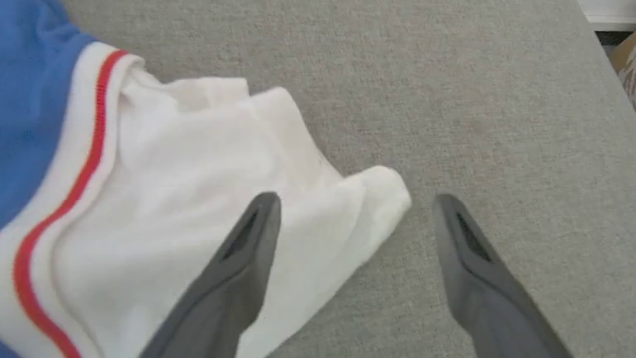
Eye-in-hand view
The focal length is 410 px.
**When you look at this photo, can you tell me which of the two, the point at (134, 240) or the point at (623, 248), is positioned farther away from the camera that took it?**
The point at (623, 248)

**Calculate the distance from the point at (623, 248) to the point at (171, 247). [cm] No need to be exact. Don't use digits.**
Twenty centimetres

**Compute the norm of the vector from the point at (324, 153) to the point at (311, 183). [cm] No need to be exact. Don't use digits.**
Two centimetres

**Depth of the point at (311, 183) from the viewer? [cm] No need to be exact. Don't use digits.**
Sixteen centimetres

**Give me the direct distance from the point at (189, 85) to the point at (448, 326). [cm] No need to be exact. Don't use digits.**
Fourteen centimetres

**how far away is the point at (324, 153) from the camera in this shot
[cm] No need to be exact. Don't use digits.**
Seventeen centimetres

